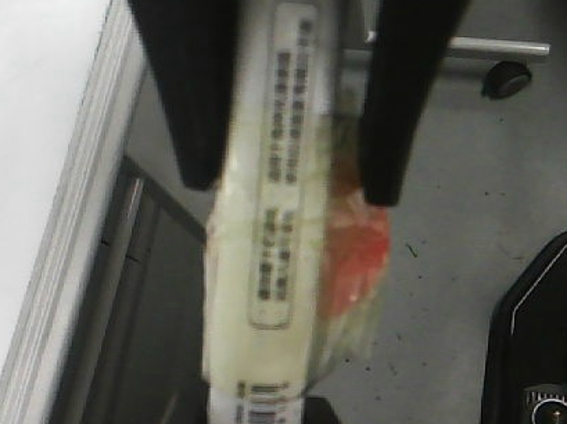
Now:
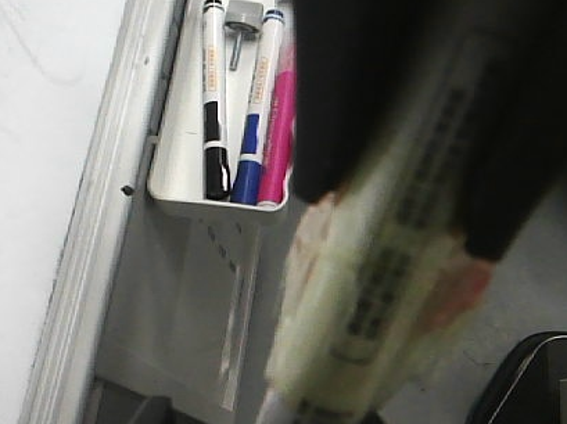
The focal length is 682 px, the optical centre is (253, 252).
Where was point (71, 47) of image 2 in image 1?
out of view
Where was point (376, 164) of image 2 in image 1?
moved
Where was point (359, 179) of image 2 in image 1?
moved
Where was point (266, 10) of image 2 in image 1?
out of view
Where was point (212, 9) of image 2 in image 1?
out of view
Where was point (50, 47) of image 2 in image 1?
out of view
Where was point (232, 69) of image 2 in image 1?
out of view
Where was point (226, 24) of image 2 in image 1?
out of view
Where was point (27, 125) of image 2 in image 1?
out of view
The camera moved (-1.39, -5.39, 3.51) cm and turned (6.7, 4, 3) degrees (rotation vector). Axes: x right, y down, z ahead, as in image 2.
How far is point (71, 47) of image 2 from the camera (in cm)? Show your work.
In image 1: out of view, so can't triangulate
Depth by eye ~ 25.3 cm
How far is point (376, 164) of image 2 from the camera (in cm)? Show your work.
In image 1: it moved, so can't triangulate
Depth by eye ~ 7.7 cm
